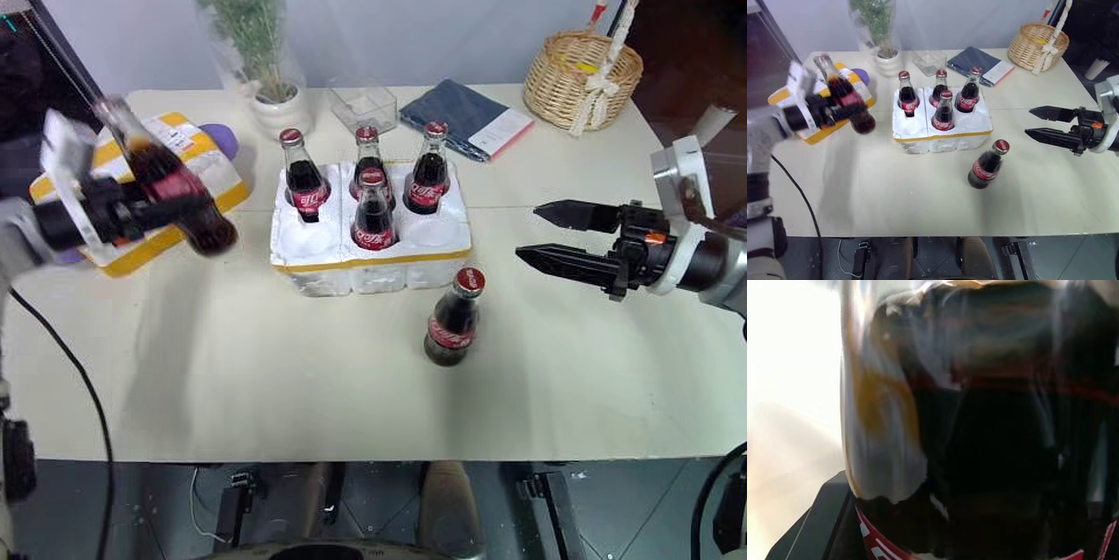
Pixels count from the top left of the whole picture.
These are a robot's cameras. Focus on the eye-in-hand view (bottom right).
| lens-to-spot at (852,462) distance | 2.4 inches. |
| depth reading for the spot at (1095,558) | 2.4 inches. |
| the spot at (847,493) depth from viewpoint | 2.9 inches. |
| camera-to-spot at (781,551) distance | 2.4 inches. |
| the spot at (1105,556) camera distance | 2.8 inches. |
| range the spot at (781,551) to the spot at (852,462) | 0.8 inches. |
